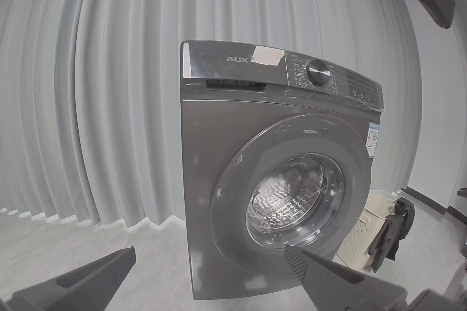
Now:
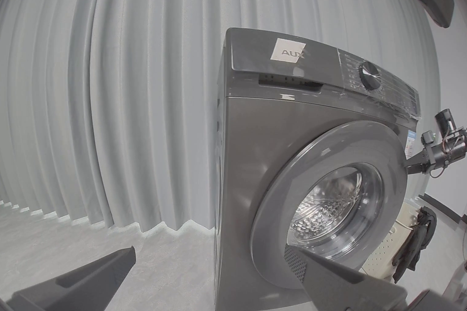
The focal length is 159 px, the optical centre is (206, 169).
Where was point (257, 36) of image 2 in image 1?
[206, 46]
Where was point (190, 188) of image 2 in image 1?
[171, 185]
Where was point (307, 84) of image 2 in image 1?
[256, 85]
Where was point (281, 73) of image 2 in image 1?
[229, 77]
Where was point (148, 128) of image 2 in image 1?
[130, 128]
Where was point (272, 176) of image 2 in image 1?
[226, 168]
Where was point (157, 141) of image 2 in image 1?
[138, 141]
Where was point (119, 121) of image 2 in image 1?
[102, 122]
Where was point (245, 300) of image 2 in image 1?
[220, 287]
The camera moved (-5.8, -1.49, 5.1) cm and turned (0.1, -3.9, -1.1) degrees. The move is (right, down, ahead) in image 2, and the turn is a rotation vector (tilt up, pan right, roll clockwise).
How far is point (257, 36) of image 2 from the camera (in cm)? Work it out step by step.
Match in image 1: (206, 46)
Lens distortion: too large to triangulate
Depth ≈ 20.5 cm
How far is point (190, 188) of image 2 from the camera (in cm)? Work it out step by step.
Match in image 1: (171, 185)
Lens distortion: small
With the camera's turn undone = (171, 185) rotated by (-0.1, 3.9, 1.1) degrees = (182, 185)
Shift in x = 182 - 190 = -8 px, too small to triangulate
Depth ≈ 88.5 cm
